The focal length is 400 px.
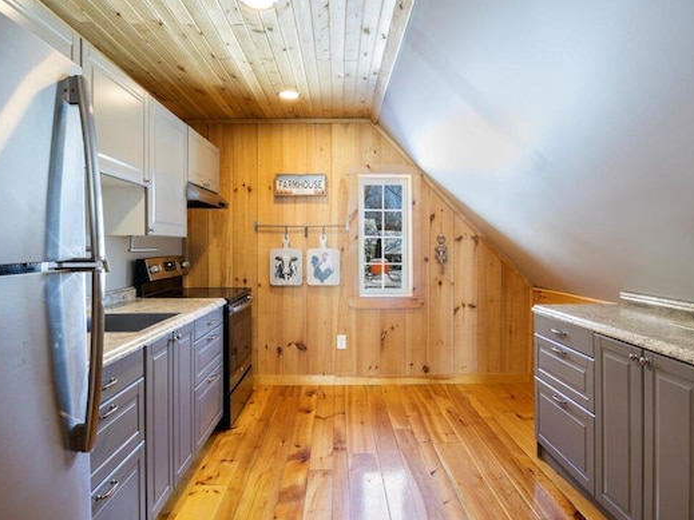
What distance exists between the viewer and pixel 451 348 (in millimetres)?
3640

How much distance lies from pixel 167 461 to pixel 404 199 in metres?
2.69

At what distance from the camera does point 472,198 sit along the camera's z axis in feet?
9.91

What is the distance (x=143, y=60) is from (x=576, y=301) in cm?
339

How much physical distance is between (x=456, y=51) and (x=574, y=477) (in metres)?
2.13

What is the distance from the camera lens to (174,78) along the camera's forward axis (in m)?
2.65

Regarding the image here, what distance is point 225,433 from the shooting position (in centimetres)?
270

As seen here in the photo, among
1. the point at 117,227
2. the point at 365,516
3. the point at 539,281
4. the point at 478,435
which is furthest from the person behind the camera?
the point at 539,281

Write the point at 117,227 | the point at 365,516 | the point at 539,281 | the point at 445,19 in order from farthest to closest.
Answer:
the point at 539,281 → the point at 117,227 → the point at 365,516 → the point at 445,19

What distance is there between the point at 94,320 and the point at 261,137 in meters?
2.86

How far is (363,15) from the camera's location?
1.88m

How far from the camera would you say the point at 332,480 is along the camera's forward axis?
2172 millimetres

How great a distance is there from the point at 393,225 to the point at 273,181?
1.16m

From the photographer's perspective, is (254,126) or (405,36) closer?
(405,36)

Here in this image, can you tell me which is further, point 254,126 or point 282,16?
point 254,126

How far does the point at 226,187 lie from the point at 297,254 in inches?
34.2

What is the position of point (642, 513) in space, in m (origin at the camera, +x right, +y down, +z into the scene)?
(1.13, 0.97, 1.55)

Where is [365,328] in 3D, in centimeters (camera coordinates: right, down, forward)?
(17, 61, 361)

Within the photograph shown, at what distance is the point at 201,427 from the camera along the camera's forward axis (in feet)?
7.56

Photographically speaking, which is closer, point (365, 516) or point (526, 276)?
point (365, 516)

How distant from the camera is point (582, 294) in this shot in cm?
293

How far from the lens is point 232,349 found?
282cm

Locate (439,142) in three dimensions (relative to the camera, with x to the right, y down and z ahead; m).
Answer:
(0.61, -0.78, 2.64)
